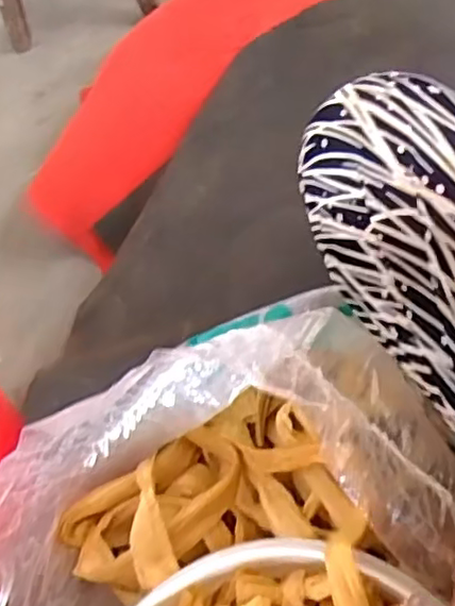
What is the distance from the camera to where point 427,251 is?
35.4cm

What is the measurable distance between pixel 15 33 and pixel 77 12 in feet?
0.458

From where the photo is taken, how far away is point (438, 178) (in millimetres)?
347

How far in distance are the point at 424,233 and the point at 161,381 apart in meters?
0.235

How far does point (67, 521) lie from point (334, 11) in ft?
1.816

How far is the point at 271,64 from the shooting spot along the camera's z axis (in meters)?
0.679

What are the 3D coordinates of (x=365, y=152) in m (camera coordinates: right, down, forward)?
(0.078, -0.085, 0.363)

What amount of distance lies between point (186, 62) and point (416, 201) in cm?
53.7

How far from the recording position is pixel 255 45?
69.3 centimetres

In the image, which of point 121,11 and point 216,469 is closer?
point 216,469

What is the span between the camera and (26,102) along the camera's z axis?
1.054 m

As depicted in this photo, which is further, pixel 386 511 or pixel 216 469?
pixel 216 469

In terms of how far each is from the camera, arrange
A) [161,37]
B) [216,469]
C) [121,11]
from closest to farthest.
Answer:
[216,469] < [161,37] < [121,11]

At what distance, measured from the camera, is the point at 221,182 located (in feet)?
2.210

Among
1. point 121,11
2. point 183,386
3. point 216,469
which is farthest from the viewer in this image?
point 121,11

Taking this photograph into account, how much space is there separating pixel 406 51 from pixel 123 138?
0.374 m

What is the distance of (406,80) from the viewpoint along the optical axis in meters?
0.369

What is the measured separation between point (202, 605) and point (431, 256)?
0.257m

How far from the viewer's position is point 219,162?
68.7cm

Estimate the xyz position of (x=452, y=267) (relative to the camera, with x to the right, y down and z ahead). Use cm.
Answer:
(12.2, -1.9, 35.2)

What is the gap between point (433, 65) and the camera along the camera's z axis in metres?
0.641

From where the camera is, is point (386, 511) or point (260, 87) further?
point (260, 87)

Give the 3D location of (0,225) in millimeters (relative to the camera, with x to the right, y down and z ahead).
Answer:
(-304, -109, 925)
